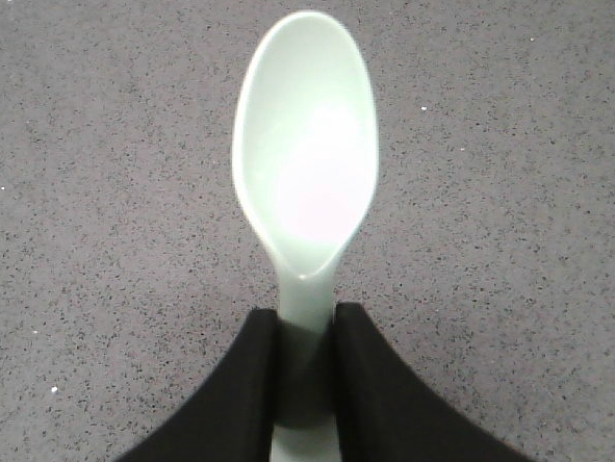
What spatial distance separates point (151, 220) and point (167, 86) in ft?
0.46

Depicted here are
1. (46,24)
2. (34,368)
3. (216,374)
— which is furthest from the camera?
(46,24)

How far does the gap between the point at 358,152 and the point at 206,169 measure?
323mm

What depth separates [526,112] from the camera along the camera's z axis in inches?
18.20

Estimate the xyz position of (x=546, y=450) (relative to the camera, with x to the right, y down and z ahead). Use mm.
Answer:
(159, 145, 351)

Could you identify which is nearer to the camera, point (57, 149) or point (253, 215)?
point (253, 215)

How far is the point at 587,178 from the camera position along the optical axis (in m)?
0.43

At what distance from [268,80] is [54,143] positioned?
1.267ft

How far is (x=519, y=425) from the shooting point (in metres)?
0.36

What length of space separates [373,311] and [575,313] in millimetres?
149

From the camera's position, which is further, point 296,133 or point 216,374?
point 296,133

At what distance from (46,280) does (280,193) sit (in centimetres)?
33.7

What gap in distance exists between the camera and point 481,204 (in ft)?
1.40

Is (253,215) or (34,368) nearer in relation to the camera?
(253,215)

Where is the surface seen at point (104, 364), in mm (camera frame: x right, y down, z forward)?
(-148, 97, 380)

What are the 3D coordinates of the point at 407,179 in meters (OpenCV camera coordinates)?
(0.085, -0.044, 0.437)

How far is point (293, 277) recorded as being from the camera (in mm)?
116

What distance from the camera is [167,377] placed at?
375 mm

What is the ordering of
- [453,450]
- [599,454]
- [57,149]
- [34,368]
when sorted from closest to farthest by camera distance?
[453,450] < [599,454] < [34,368] < [57,149]

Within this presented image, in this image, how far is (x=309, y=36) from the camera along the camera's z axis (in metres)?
0.14

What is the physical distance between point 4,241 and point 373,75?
0.35m

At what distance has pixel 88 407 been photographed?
36.8cm

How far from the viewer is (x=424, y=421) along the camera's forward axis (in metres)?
0.07
